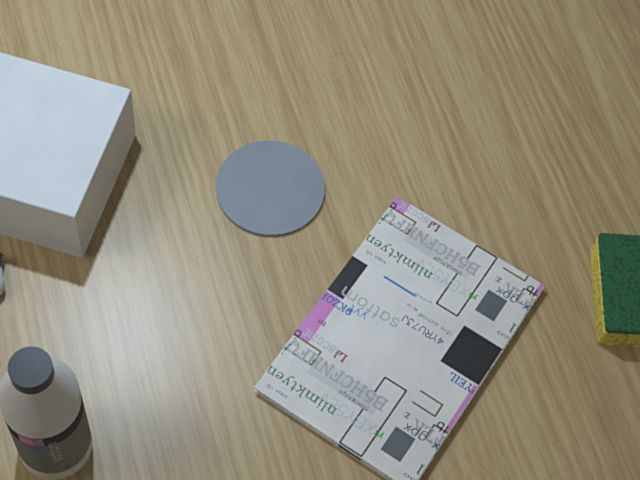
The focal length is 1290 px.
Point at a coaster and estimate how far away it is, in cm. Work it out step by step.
Pixel: (270, 188)
Edge pixels: (216, 188), (324, 188)
Apparent span = 324 - 216 = 108 px
Actual span ≈ 9.5 cm
Distance from the camera = focal length × actual span / apparent span = 1290 × 9.5 / 108 = 113.5 cm
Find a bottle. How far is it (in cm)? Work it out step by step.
Pixel: (45, 414)
Edge pixels: (6, 422), (83, 402)
Apparent span = √((83 - 6)² + (422 - 402)²) = 80 px
Actual span ≈ 5.6 cm
Distance from the camera = focal length × actual span / apparent span = 1290 × 5.6 / 80 = 90.3 cm
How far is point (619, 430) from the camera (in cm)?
105.1
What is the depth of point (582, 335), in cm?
108.9
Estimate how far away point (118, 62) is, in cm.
118.5
